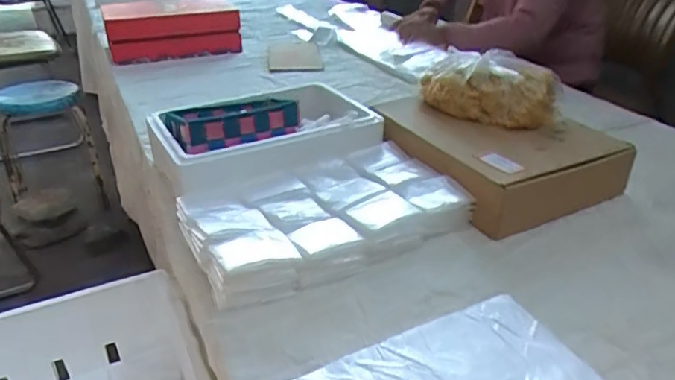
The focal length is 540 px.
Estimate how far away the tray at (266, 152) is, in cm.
84.0
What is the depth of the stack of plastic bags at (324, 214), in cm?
71.4
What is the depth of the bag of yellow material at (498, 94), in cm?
84.4
